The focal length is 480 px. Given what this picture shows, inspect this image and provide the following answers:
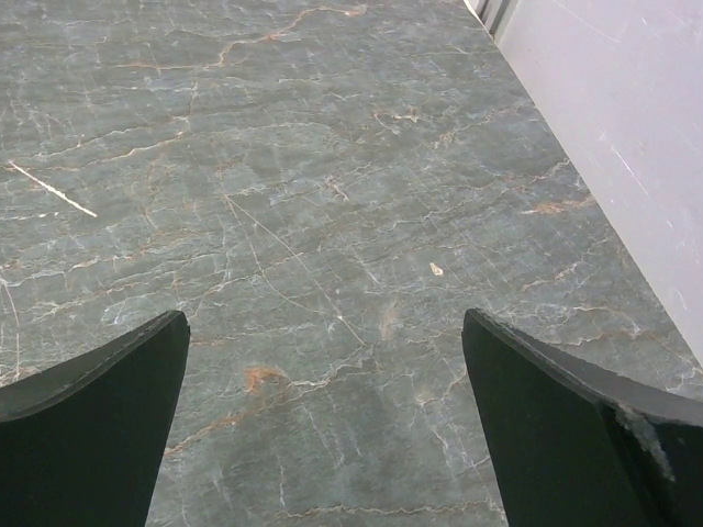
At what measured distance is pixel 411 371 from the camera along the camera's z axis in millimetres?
245

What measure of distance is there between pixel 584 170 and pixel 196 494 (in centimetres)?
38.7

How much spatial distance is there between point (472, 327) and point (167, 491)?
141mm

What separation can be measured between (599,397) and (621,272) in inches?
11.03

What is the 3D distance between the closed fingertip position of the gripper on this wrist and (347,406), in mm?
92

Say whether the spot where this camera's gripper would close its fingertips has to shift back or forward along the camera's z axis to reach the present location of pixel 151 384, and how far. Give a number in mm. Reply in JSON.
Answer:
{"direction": "back", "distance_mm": 34}

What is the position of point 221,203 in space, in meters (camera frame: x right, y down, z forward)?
(-0.079, -0.036, 0.286)

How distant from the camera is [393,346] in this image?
252 millimetres

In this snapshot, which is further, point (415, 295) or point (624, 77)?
point (624, 77)

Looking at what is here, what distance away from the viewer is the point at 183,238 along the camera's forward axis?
264 millimetres

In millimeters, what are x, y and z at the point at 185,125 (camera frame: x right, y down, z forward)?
(-115, -95, 321)

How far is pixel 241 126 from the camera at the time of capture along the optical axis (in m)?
0.332

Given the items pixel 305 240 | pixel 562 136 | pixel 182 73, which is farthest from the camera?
pixel 562 136

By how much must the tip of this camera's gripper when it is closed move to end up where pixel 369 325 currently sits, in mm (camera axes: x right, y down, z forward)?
(18, 16, 108)

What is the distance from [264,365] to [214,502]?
64 millimetres

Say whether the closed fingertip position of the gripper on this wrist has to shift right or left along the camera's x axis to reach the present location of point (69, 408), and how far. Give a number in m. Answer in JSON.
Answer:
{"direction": "left", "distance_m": 0.041}

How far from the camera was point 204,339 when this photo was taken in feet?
0.758

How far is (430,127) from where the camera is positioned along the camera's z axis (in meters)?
0.376

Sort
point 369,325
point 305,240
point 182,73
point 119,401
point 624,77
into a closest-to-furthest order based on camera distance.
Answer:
point 119,401 → point 369,325 → point 305,240 → point 182,73 → point 624,77

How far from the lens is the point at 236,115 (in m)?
0.338

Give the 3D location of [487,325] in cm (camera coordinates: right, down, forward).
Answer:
(3.7, 1.7, 13.2)

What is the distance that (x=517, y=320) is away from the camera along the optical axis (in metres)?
0.281

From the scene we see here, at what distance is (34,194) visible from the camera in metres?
0.261

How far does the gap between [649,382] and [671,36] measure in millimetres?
243

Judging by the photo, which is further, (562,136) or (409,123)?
(562,136)

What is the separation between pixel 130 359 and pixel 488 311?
21.8 cm
